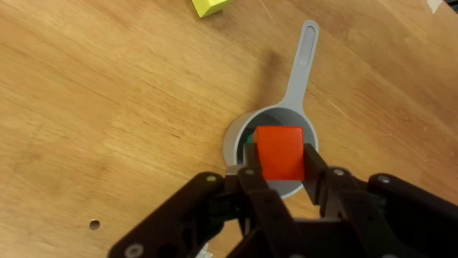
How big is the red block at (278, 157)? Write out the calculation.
Actual size ~ 3.3 cm
Edge pixels: (278, 126), (278, 179)
Size in the image = 179 - 126 = 53 px
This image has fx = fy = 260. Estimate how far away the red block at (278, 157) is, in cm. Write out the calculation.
Distance from the camera = focal length * actual size / size in the image = 260 * 3.3 / 53 = 16.2 cm
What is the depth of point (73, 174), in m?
0.240
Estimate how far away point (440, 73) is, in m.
0.386
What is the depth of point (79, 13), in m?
0.234
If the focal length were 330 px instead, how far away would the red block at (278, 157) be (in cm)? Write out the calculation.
Distance from the camera = focal length * actual size / size in the image = 330 * 3.3 / 53 = 20.5 cm
